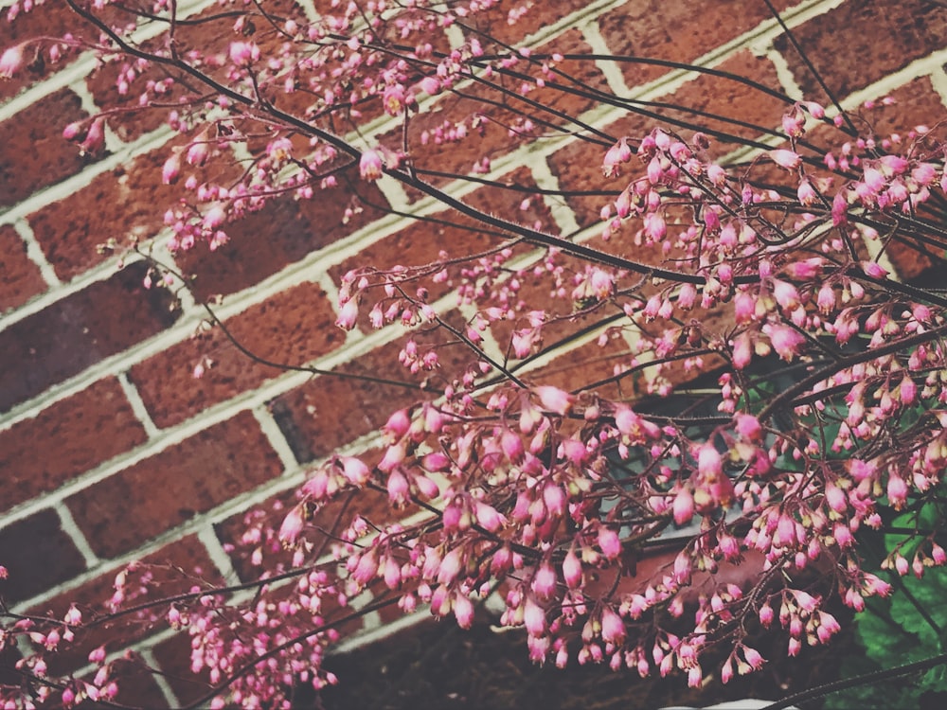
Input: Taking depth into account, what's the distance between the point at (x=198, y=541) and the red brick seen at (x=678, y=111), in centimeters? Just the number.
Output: 54.6
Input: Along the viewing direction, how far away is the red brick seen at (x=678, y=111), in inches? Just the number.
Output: 30.9
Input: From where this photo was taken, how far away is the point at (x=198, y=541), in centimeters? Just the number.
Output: 84.8
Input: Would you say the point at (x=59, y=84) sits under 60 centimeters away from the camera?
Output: nope
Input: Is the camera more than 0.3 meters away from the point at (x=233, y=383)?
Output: yep
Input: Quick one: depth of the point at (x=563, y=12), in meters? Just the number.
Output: 0.794
